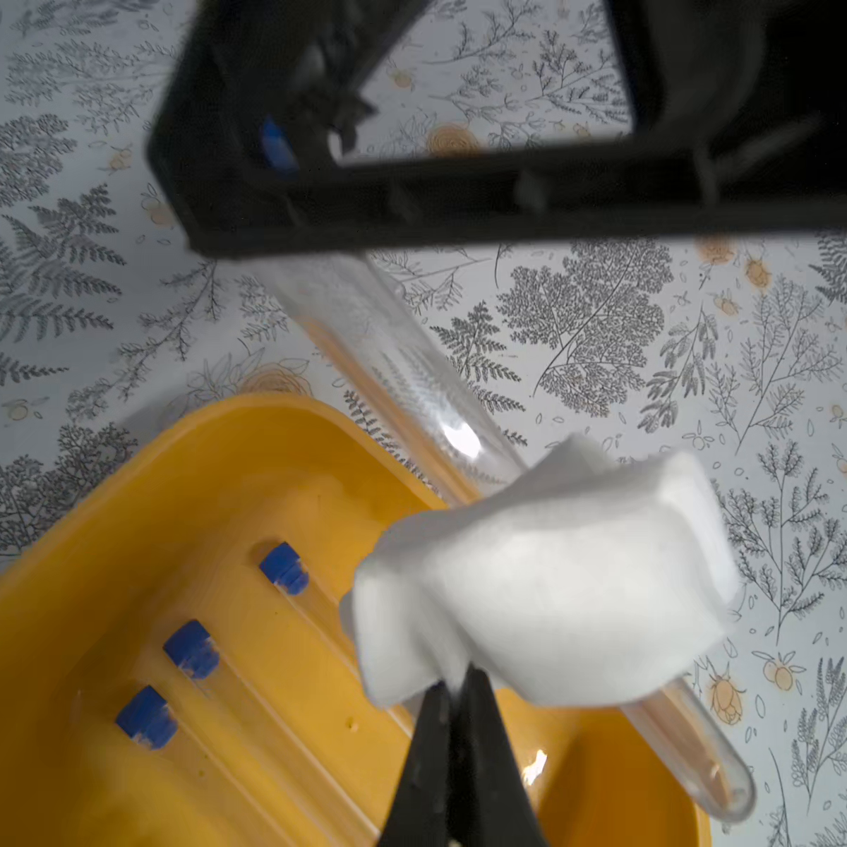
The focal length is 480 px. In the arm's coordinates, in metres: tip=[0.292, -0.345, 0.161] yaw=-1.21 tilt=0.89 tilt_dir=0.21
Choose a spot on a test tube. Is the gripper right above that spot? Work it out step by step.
Test tube: pixel (296, 769)
Where the gripper would land: (395, 661)
Error right in the picture ≈ -0.040 m
Error up in the picture ≈ -0.037 m
Picture right, in the arm's axes = (cos(yaw), sin(yaw)) = (cos(-1.21), sin(-1.21)) = (0.353, -0.936)
Picture up, in the arm's axes = (-sin(yaw), cos(yaw)) = (0.936, 0.353)
Move = error right × picture right + error up × picture up = -0.040 × (0.353, -0.936) + (-0.037) × (0.936, 0.353) = (-0.049, 0.024) m
New position = tip + move = (0.292, -0.345) + (-0.049, 0.024) = (0.243, -0.321) m
Distance to move = √((-0.049)² + 0.024²) = 0.055 m
Lined up (within 0.02 m)? 0.055 ≥ 0.02, so no
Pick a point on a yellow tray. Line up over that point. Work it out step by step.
Yellow tray: pixel (18, 769)
Where the gripper would land: (395, 661)
Error right in the picture ≈ -0.126 m
Error up in the picture ≈ -0.027 m
Picture right, in the arm's axes = (cos(yaw), sin(yaw)) = (cos(-1.21), sin(-1.21)) = (0.353, -0.936)
Picture up, in the arm's axes = (-sin(yaw), cos(yaw)) = (0.936, 0.353)
Move = error right × picture right + error up × picture up = -0.126 × (0.353, -0.936) + (-0.027) × (0.936, 0.353) = (-0.070, 0.108) m
New position = tip + move = (0.292, -0.345) + (-0.070, 0.108) = (0.222, -0.237) m
Distance to move = √((-0.070)² + 0.108²) = 0.129 m
Lined up to begin with (within 0.02 m)? 0.129 ≥ 0.02, so no
